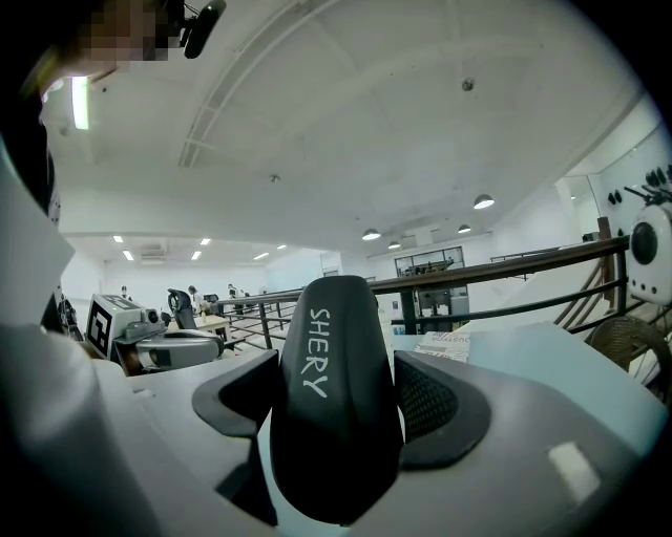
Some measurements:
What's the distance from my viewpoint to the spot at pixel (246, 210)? 10.0 feet.
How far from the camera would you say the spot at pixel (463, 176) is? 11.2 feet.
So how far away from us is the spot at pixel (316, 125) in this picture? 6.8 feet.
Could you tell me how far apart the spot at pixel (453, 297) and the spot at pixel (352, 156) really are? 26.2 feet.
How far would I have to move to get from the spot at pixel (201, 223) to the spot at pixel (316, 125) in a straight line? 8.9 feet.
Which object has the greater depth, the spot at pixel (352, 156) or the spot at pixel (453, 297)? The spot at pixel (453, 297).
